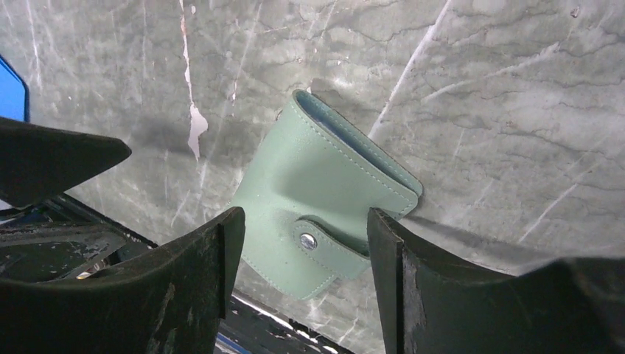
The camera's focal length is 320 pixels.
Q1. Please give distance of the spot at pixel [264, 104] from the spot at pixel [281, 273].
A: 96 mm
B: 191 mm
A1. A

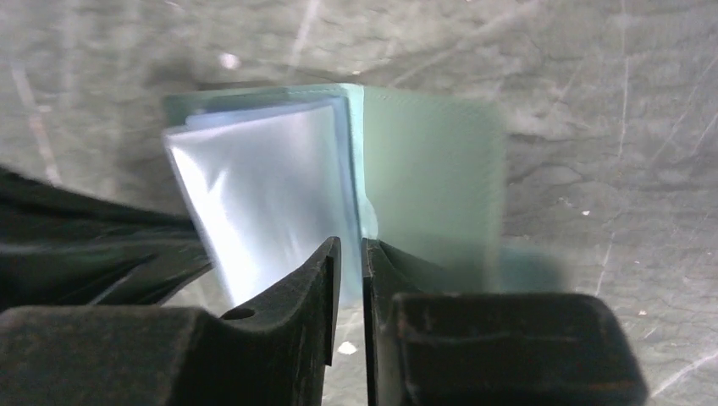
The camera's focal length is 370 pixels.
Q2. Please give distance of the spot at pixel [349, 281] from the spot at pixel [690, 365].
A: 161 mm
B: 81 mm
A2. A

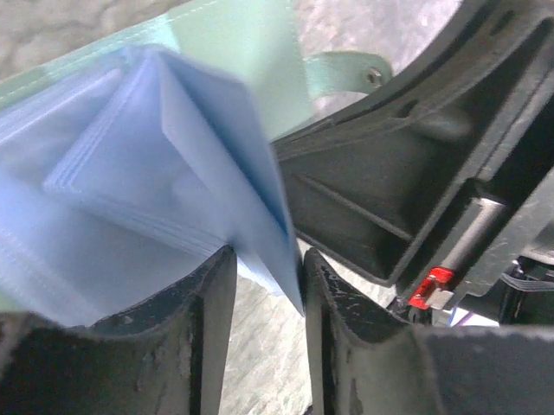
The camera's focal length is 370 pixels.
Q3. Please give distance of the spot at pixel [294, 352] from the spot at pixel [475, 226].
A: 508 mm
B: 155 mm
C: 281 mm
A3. B

